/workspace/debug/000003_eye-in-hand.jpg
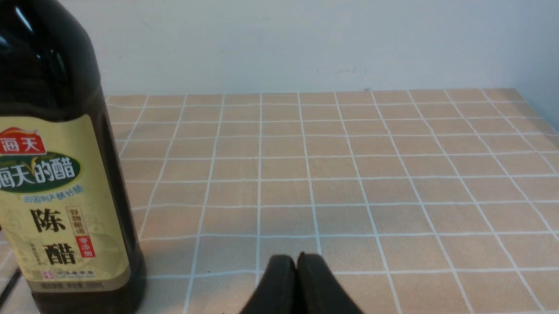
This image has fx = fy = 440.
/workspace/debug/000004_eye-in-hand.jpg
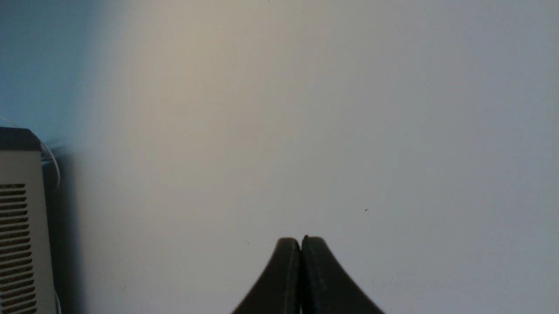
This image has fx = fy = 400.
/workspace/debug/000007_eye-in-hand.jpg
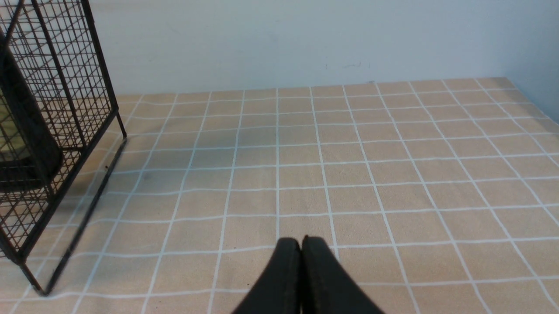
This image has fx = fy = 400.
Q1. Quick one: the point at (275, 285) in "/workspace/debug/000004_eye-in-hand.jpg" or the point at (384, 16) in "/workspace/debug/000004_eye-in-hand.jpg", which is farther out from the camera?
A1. The point at (384, 16) in "/workspace/debug/000004_eye-in-hand.jpg" is the farther one.

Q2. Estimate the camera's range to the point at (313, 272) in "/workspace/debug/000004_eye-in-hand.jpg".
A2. Maybe 3.6 in.

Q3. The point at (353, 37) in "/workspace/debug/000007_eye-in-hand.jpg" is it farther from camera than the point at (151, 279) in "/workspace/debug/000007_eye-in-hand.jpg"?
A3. yes

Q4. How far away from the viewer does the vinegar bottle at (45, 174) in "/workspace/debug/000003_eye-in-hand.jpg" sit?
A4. About 8.9 in from the camera.

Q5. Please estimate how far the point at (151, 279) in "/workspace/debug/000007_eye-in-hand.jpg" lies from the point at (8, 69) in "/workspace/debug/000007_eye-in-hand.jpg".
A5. 7.3 in

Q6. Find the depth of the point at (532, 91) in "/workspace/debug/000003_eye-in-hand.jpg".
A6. Looks like 24.1 in.

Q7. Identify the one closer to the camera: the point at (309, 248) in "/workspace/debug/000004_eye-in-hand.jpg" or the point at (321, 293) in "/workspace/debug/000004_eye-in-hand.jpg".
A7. The nearer one is the point at (321, 293) in "/workspace/debug/000004_eye-in-hand.jpg".

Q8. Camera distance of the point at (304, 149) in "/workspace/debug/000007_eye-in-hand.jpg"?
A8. 17.7 in, roughly.

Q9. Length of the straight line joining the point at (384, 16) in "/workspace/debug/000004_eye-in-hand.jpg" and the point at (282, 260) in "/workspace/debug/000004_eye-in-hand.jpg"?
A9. I get 8.6 in.

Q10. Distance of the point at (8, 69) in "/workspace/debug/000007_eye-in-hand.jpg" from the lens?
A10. The camera is 11.1 in from the point at (8, 69) in "/workspace/debug/000007_eye-in-hand.jpg".

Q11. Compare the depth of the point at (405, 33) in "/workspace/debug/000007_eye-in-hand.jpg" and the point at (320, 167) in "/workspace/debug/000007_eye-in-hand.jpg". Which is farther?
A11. Farther: the point at (405, 33) in "/workspace/debug/000007_eye-in-hand.jpg"

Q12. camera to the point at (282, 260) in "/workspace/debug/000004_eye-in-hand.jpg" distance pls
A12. Approximately 3.9 in.

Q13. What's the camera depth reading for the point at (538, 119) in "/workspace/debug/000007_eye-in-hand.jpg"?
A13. About 19.4 in from the camera.

